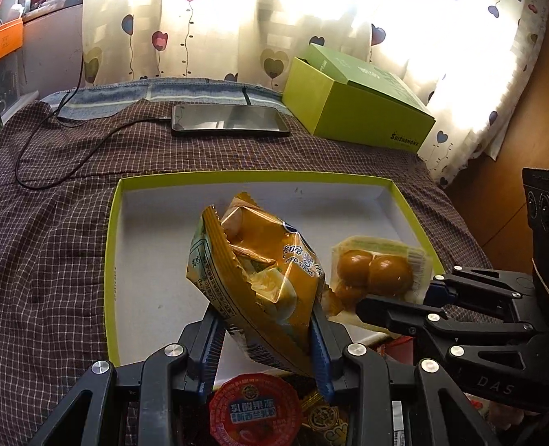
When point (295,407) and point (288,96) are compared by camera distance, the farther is point (288,96).
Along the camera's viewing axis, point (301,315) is ten centimetres out.
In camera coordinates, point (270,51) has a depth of forty-nine centimetres.
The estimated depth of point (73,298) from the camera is thirteen centimetres.
